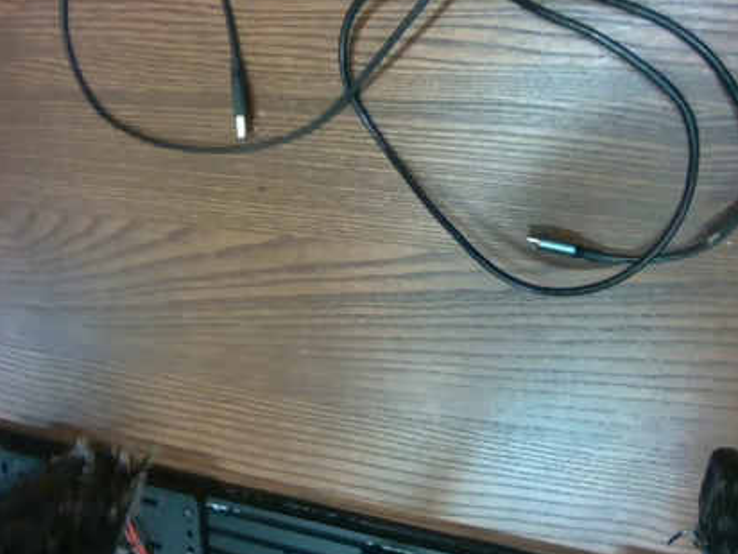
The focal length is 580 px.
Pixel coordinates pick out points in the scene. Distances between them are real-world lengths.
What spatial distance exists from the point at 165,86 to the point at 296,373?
0.21 m

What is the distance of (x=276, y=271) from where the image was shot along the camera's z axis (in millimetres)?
405

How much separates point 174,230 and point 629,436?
1.099 ft

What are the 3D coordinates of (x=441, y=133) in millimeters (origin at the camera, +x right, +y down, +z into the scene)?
(43, -84, 338)

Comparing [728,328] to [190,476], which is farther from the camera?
[190,476]

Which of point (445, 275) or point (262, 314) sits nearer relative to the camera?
point (445, 275)

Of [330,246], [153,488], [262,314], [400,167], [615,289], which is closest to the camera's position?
[615,289]

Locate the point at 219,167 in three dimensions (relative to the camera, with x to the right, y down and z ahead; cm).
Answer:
(-9.9, -7.4, 39.9)

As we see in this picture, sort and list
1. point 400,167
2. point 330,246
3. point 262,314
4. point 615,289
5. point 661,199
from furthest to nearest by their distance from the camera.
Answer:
point 262,314
point 330,246
point 400,167
point 615,289
point 661,199

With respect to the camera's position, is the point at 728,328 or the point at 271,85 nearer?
the point at 728,328

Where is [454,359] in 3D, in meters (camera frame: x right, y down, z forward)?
(0.056, 0.053, 0.375)

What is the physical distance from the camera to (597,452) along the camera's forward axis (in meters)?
0.36

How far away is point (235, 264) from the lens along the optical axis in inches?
16.36

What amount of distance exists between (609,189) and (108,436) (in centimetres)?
44.3

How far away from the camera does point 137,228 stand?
438 mm

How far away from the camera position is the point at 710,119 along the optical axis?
0.28m

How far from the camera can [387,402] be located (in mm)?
402

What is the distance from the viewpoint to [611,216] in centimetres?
31.5

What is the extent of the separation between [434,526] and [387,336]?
14.6 centimetres

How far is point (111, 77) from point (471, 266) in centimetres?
27.8

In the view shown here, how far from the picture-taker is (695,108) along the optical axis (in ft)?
0.94

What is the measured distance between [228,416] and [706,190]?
36.3 cm

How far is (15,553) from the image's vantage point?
0.242 ft
